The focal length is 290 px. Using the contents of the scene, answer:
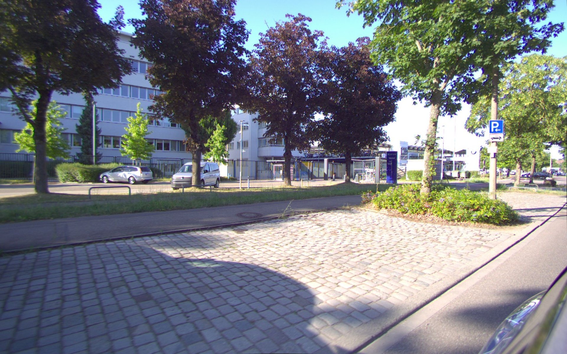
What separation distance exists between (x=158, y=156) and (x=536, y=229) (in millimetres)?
45113

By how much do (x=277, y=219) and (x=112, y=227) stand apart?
402cm

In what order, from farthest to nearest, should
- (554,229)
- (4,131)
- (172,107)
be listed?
(4,131), (172,107), (554,229)

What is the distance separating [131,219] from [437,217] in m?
8.42

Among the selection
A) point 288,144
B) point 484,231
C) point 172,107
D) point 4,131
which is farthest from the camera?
point 4,131

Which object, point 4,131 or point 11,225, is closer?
point 11,225

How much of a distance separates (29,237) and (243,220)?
4.36m

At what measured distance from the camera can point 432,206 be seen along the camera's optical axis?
9.07 m

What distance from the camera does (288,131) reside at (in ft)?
66.5

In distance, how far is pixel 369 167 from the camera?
45512mm

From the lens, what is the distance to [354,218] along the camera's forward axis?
8.56 metres

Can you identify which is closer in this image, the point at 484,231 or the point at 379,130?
the point at 484,231

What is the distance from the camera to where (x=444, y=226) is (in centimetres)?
763

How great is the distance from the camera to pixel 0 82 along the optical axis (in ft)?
36.1

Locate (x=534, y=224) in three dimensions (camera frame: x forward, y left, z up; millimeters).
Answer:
(8477, -7366, -1423)

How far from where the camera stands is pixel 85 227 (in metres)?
6.32

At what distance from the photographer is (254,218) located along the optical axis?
8.04 metres

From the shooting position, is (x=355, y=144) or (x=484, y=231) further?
(x=355, y=144)

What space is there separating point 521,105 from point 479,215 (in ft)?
62.4

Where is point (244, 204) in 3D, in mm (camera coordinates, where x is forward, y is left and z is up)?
(10346, 1255, -1052)

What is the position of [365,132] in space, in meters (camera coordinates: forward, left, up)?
(21.76, -6.38, 2.94)

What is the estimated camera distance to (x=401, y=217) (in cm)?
892

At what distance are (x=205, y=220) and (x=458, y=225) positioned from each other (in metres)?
6.65
